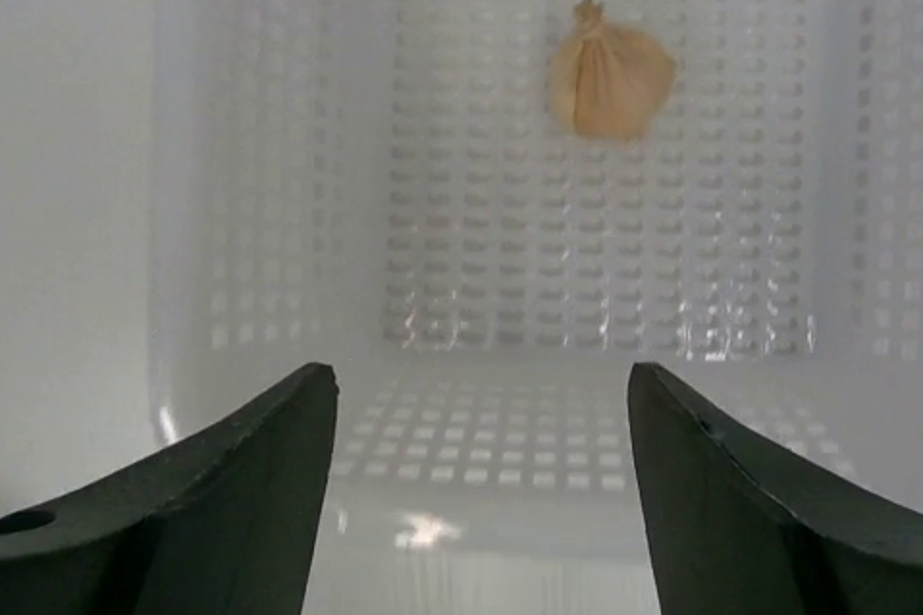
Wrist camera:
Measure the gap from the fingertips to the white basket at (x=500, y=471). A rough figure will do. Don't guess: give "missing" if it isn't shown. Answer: about 9 cm
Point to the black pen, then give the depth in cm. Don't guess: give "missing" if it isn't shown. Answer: missing
